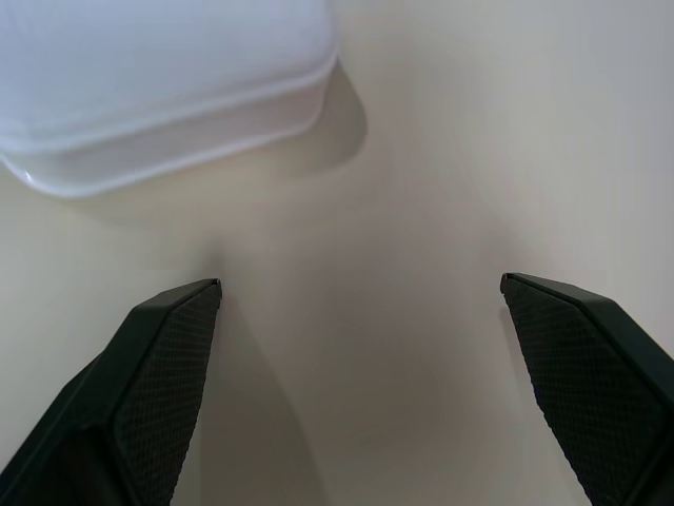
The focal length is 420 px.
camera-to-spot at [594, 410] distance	0.068 meters
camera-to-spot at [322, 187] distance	0.118 meters
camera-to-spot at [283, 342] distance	0.101 meters
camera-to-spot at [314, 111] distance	0.122 meters
